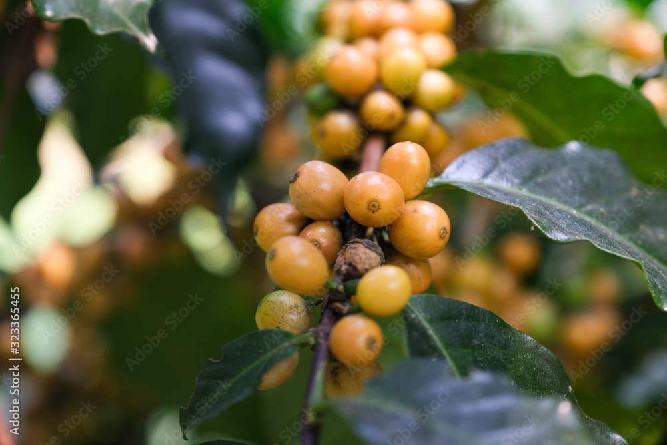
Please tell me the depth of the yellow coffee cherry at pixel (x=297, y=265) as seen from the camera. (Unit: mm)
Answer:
153 mm
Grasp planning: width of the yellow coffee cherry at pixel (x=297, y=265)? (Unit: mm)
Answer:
14 mm
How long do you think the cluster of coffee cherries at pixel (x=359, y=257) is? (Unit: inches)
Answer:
2.5 in
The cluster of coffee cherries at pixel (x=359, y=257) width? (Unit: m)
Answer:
0.043 m
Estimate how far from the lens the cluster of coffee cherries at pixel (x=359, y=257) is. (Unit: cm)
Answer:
16.2 cm
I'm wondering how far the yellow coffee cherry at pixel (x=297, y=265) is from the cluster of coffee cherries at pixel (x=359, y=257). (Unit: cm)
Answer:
1.6 cm
